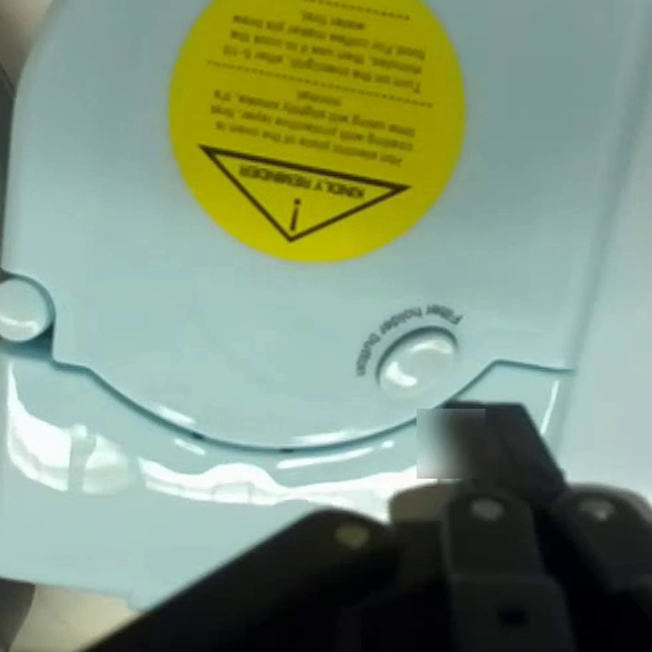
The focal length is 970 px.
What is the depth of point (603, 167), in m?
0.21
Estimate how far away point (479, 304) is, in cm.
22.1
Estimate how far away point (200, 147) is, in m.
0.22
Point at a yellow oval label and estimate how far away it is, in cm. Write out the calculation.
Pixel: (318, 74)
Edges: (169, 110), (463, 110)
Size in the image = 463 - 169 = 294 px
True size: about 6.5 cm
Depth = focal length * true size / size in the image = 970 * 6.5 / 294 = 21.4 cm
